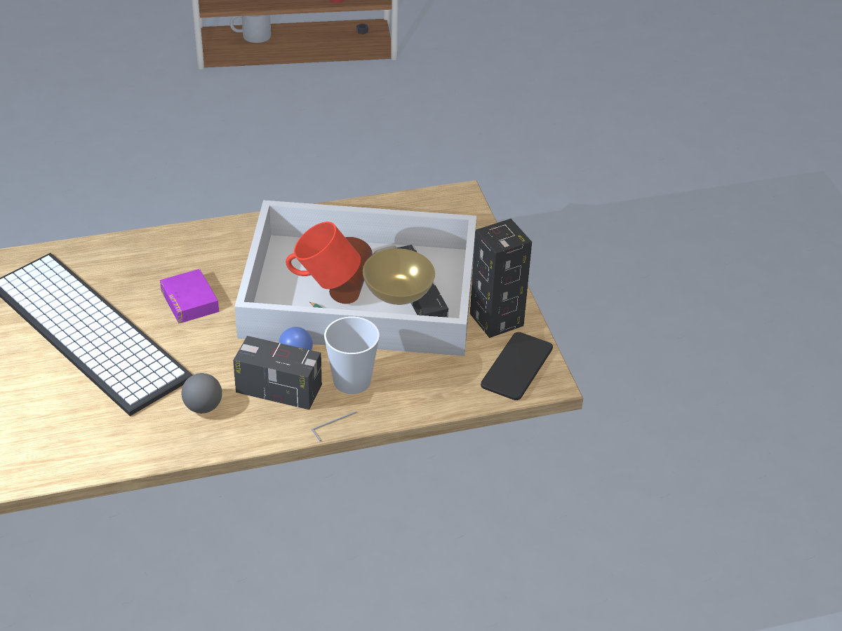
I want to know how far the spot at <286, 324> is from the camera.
2.53 m
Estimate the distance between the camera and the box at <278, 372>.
2.40 m
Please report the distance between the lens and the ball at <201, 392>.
2.38 m
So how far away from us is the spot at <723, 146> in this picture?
4.06 m
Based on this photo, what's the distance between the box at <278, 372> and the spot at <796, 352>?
1.53 m
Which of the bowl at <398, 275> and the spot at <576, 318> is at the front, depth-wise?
The bowl at <398, 275>
